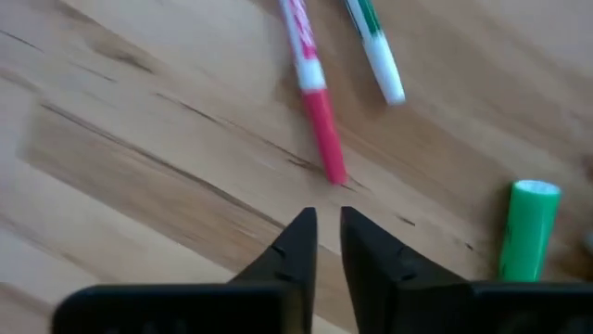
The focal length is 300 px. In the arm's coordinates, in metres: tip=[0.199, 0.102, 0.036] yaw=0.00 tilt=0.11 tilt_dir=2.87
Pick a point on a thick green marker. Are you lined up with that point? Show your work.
Thick green marker: pixel (528, 231)
Where the gripper would land: (330, 178)
Error right in the image ≈ 0.099 m
Error up in the image ≈ -0.024 m
Image right, in the arm's axes = (cos(yaw), sin(yaw)) = (cos(0.00), sin(0.00)) = (1.000, 0.000)
Image up, in the arm's axes = (-sin(yaw), cos(yaw)) = (0.000, 1.000)
Move = error right × image right + error up × image up = 0.099 × (1.000, 0.000) + (-0.024) × (0.000, 1.000) = (0.099, -0.024) m
Goal = tip + move = (0.199, 0.102) + (0.099, -0.024) = (0.298, 0.078) m
Distance to move = √(0.099² + (-0.024)²) = 0.102 m
Lined up (within 0.02 m)? 0.102 ≥ 0.02, so no
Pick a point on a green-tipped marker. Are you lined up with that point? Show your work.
Green-tipped marker: pixel (376, 51)
Where the gripper would land: (330, 178)
Error right in the image ≈ 0.018 m
Error up in the image ≈ 0.059 m
Image right, in the arm's axes = (cos(yaw), sin(yaw)) = (cos(0.00), sin(0.00)) = (1.000, 0.000)
Image up, in the arm's axes = (-sin(yaw), cos(yaw)) = (0.000, 1.000)
Move = error right × image right + error up × image up = 0.018 × (1.000, 0.000) + 0.059 × (0.000, 1.000) = (0.018, 0.059) m
Goal = tip + move = (0.199, 0.102) + (0.018, 0.059) = (0.217, 0.161) m
Distance to move = √(0.018² + 0.059²) = 0.062 m
Lined up (within 0.02 m)? 0.062 ≥ 0.02, so no
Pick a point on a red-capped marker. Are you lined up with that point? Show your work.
Red-capped marker: pixel (315, 121)
Where the gripper would land: (330, 178)
Error right in the image ≈ -0.008 m
Error up in the image ≈ 0.028 m
Image right, in the arm's axes = (cos(yaw), sin(yaw)) = (cos(0.00), sin(0.00)) = (1.000, 0.000)
Image up, in the arm's axes = (-sin(yaw), cos(yaw)) = (0.000, 1.000)
Move = error right × image right + error up × image up = -0.008 × (1.000, 0.000) + 0.028 × (0.000, 1.000) = (-0.008, 0.028) m
Goal = tip + move = (0.199, 0.102) + (-0.008, 0.028) = (0.191, 0.130) m
Distance to move = √((-0.008)² + 0.028²) = 0.029 m
Lined up (within 0.02 m)? 0.029 ≥ 0.02, so no
